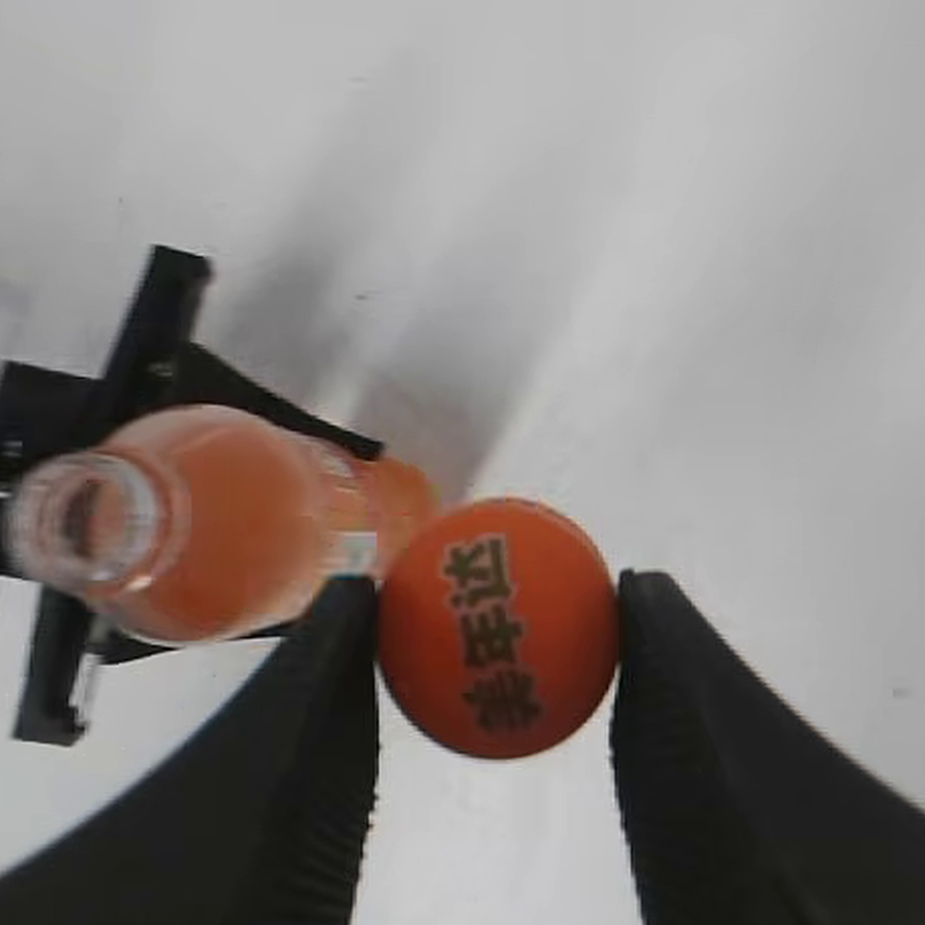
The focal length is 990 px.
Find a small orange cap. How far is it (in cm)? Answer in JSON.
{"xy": [498, 627], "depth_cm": 11.2}
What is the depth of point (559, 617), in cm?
11.4
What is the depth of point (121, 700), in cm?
43.4
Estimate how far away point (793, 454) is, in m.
0.402
